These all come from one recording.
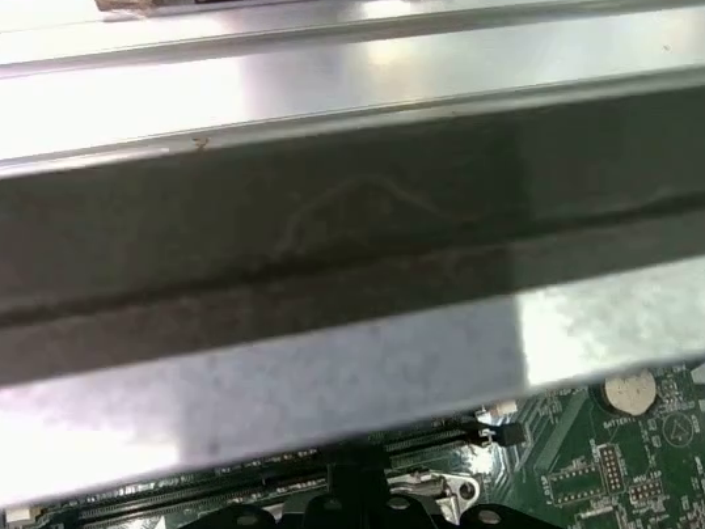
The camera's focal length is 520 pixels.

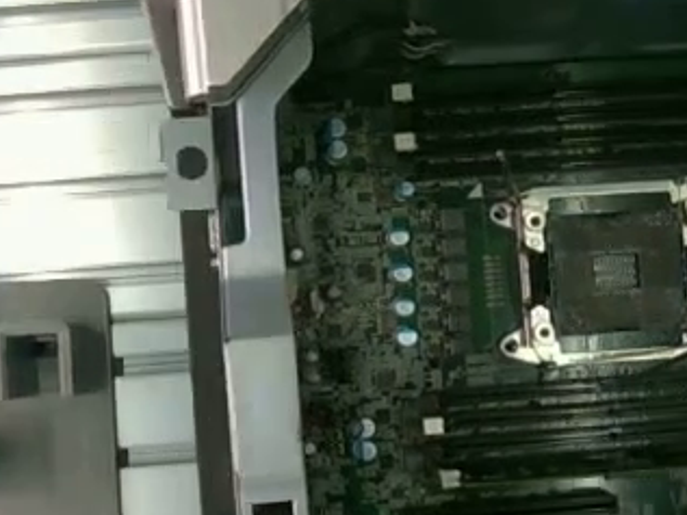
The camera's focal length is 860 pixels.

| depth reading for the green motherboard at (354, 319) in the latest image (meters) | 0.361 |
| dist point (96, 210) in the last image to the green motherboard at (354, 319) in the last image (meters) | 0.122 |
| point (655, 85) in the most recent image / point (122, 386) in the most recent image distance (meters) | 0.263 |
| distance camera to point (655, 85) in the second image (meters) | 0.385 |
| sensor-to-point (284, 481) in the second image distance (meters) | 0.202 |
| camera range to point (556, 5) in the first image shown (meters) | 0.239 |
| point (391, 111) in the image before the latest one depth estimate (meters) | 0.222 |
